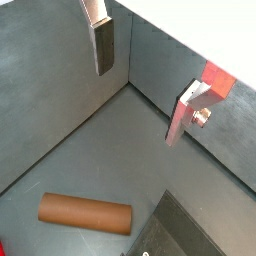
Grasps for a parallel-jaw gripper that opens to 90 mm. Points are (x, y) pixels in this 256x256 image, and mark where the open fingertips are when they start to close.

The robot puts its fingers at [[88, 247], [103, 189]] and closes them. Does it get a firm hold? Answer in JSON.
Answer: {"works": true}

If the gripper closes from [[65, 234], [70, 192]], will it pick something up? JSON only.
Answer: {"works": true}

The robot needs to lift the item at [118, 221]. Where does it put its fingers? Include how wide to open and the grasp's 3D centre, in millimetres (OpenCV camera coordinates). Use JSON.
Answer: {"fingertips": [[81, 239], [90, 193]], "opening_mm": 56, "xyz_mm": [-65, 108, 262]}

